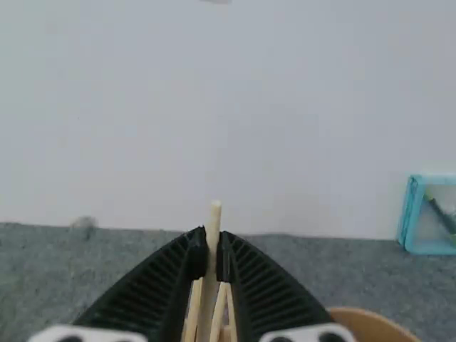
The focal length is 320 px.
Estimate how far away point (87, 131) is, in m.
0.455
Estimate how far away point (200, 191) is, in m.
0.496
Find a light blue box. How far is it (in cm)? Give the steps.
Location: (431, 214)
Opposite edges: (426, 175), (426, 254)
Size in the image = 254 − 175 = 79 px
Actual size ≈ 12.3 cm
Depth = focal length × actual size / size in the image = 320 × 12.3 / 79 = 49.8 cm
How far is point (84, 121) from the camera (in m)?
0.448
